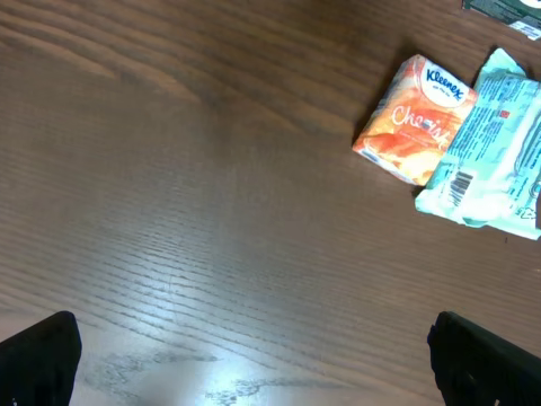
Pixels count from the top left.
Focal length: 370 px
So how far away from us is the spot at (281, 243) in this picture? In mm, please. No need to be exact. Digits only.

275

From the spot at (140, 104), how far is the spot at (126, 19)? In mm, please. No need to be exact. Digits only.

58

i need the depth for the spot at (126, 19)
In mm, please. No need to be exact. Digits only.

246

What is the range offset of the spot at (90, 134) behind the spot at (17, 358)? In mm, please. No need to be exact. Digits only.

176

